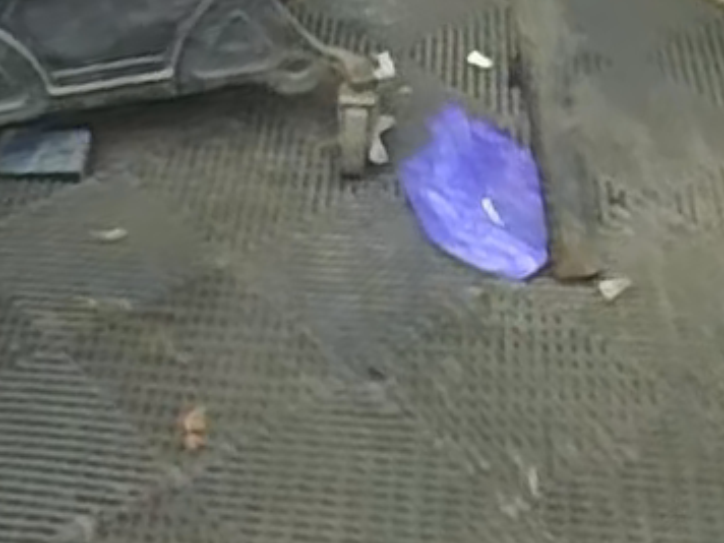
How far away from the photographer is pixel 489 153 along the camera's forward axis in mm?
1488

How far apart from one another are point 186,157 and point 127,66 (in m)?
0.16

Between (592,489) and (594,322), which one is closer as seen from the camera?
(592,489)

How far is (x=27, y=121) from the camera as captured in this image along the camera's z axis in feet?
4.71

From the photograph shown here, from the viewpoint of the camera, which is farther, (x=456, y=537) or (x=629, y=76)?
(x=629, y=76)

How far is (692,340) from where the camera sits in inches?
53.05

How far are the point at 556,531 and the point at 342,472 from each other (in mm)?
180

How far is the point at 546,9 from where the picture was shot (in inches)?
50.23

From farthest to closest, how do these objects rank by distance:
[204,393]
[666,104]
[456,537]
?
[666,104] → [204,393] → [456,537]

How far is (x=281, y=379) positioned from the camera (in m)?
1.29

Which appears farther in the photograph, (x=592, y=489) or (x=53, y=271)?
(x=53, y=271)

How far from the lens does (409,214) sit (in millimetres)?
1460

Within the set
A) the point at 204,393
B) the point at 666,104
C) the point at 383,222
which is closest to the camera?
the point at 204,393

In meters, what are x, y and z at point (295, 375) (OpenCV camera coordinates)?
(-0.063, 0.095, 1.300)

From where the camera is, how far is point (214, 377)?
1302 mm

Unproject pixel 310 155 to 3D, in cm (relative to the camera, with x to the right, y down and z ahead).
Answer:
(-5.8, -12.8, 154.0)

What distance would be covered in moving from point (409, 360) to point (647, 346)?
217mm

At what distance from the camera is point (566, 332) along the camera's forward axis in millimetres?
1357

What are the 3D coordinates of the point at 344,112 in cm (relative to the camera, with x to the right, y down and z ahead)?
(-2.0, -17.2, 151.0)

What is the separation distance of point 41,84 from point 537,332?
0.55 m

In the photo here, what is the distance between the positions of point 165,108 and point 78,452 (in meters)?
0.49

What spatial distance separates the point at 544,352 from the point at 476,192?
20.2cm

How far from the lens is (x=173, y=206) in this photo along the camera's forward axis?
58.11 inches
